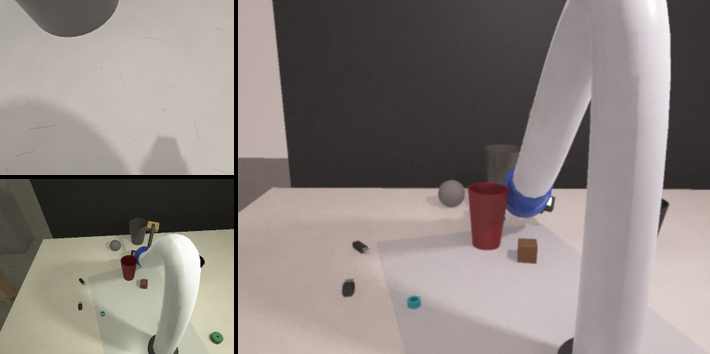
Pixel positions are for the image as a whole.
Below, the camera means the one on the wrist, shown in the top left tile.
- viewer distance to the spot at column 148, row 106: 20.1 cm.
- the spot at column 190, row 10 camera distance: 22.3 cm.
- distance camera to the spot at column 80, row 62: 22.0 cm.
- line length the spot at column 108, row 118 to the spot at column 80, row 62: 4.3 cm.
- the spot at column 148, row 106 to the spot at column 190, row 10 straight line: 7.1 cm.
